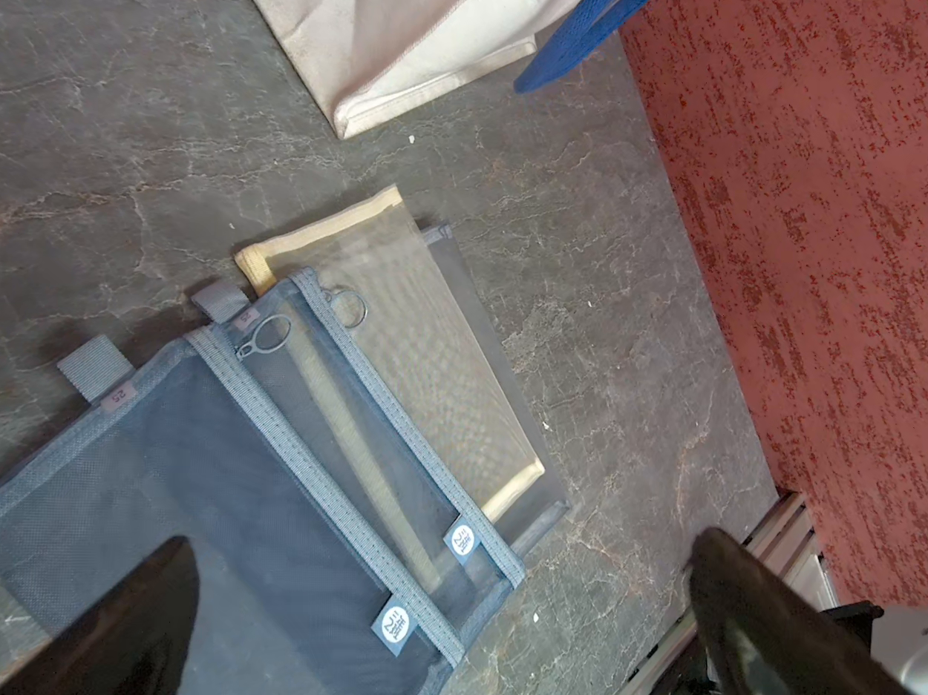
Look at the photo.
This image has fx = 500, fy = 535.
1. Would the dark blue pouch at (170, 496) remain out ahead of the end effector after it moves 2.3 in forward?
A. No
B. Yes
B
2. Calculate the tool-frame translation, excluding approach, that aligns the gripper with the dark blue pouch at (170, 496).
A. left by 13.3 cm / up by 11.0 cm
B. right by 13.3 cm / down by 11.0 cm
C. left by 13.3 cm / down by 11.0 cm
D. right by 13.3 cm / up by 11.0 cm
C
